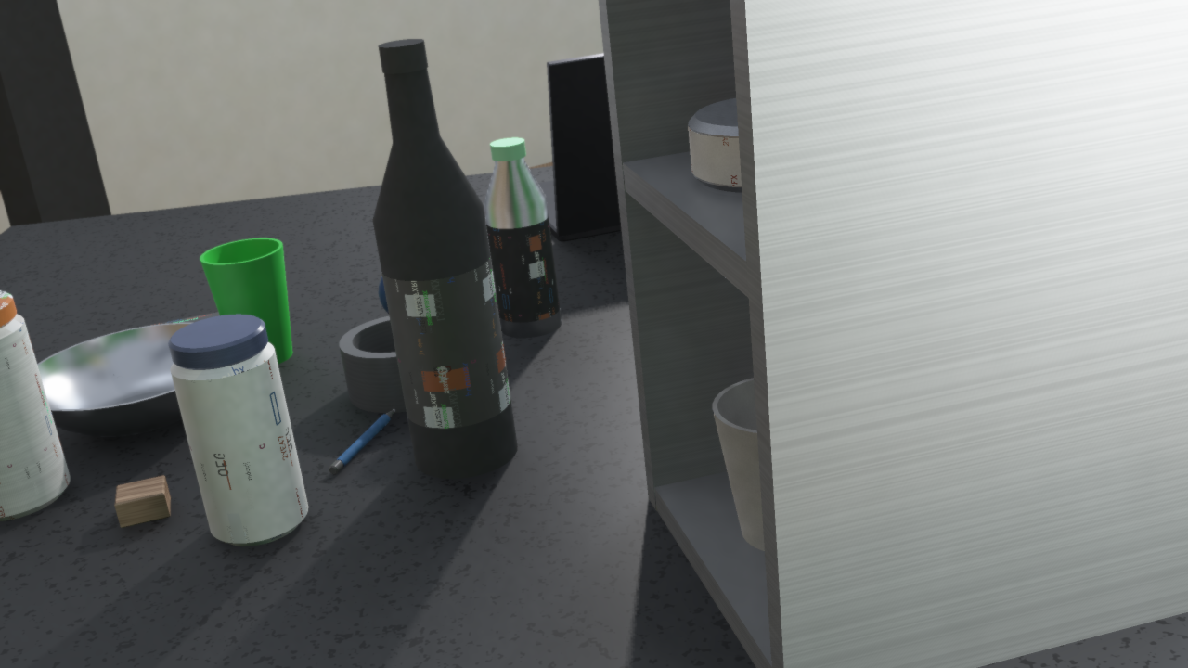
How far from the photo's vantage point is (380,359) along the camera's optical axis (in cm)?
100.1

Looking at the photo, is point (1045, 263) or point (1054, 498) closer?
point (1045, 263)

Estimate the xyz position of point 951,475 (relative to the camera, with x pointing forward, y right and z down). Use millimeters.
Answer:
(604, 171, 67)

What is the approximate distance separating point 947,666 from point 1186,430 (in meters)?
0.168

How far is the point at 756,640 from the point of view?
2.172 feet

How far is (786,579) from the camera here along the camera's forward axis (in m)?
0.601

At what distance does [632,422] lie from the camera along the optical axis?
956 mm

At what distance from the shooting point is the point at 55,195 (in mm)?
2121

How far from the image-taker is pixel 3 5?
200.4 centimetres

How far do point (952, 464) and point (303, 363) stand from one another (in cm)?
68.8

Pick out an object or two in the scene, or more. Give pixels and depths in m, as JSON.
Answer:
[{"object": "block", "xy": [142, 501], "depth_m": 0.882}, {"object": "pen", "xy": [360, 443], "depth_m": 0.957}]

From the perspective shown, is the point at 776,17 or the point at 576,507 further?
the point at 576,507

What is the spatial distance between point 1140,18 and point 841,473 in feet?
0.781

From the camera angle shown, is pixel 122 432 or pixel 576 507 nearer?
pixel 576 507

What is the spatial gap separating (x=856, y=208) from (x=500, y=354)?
0.401 metres

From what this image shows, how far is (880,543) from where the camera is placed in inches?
23.92

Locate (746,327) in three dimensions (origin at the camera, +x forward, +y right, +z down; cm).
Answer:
(80.2, 9.7, -0.4)

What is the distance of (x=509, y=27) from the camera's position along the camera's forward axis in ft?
13.355
